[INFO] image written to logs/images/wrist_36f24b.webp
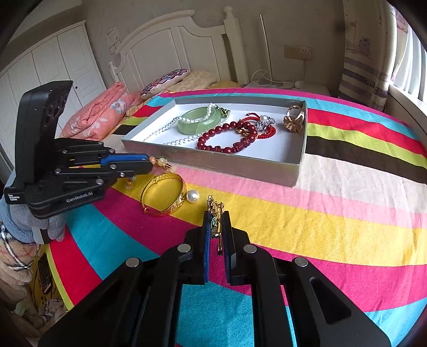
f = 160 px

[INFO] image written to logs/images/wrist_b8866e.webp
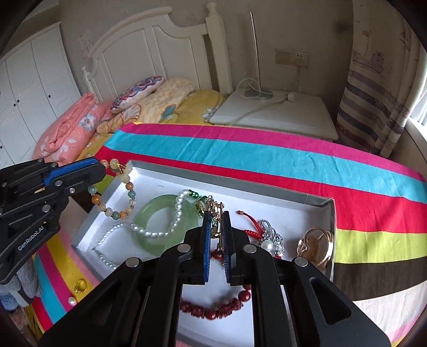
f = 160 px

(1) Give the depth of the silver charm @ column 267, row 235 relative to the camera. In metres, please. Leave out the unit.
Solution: 0.152
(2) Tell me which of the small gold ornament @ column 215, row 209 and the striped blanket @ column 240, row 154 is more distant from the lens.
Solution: striped blanket
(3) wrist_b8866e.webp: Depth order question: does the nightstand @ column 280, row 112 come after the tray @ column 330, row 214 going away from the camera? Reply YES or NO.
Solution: YES
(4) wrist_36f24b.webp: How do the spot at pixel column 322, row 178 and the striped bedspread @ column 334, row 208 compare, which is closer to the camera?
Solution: striped bedspread @ column 334, row 208
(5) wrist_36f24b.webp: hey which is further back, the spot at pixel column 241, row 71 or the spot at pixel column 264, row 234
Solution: spot at pixel column 241, row 71
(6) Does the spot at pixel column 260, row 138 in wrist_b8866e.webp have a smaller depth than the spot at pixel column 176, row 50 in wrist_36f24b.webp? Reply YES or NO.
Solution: YES
